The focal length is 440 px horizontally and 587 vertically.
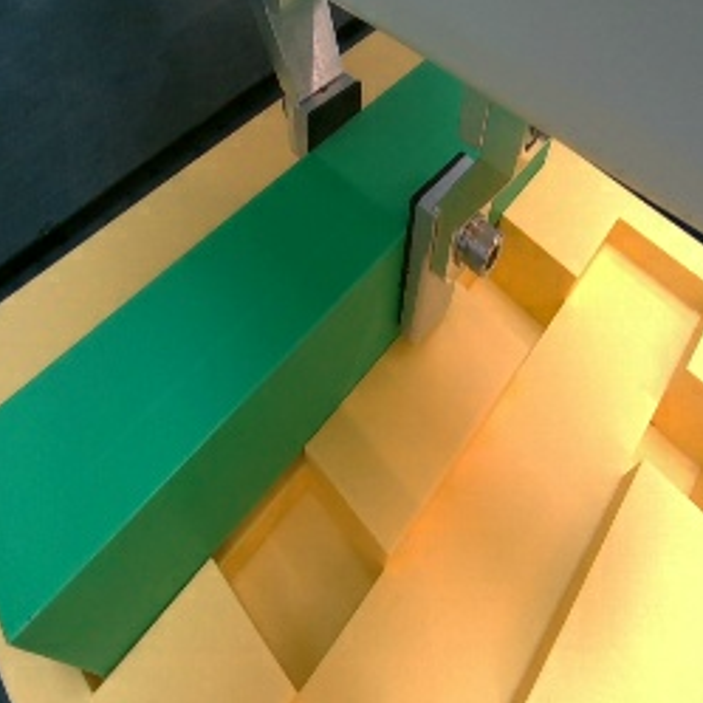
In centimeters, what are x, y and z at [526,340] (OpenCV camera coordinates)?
(6.9, -0.3, 17.4)

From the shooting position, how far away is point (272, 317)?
0.327 ft

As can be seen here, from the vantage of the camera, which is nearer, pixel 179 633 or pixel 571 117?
pixel 571 117

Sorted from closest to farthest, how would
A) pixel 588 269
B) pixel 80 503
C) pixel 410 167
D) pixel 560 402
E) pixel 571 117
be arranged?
pixel 571 117, pixel 80 503, pixel 410 167, pixel 560 402, pixel 588 269

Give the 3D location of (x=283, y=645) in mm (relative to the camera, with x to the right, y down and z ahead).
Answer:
(-19, 63, 125)

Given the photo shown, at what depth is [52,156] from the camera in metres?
0.214

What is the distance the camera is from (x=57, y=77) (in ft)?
0.700

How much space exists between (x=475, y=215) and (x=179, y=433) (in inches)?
3.04

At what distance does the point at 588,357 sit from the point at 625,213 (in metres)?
0.052

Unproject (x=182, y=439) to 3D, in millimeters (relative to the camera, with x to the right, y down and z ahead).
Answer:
(-33, 13, 86)

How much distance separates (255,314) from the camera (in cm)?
10.0

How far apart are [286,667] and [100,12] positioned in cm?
24.5

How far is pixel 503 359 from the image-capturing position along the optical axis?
0.142 m

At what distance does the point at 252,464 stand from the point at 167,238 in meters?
0.083

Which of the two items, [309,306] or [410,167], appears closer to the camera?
[309,306]

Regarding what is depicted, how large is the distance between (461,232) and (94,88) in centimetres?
21.1

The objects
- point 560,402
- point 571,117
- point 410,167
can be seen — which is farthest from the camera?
point 560,402

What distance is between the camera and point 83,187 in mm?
223

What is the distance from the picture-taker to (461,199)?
0.350 ft

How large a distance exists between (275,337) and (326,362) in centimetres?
1.8

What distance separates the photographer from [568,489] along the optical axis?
0.448 feet

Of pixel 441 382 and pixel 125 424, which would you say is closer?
pixel 125 424

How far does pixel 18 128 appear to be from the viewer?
0.206m
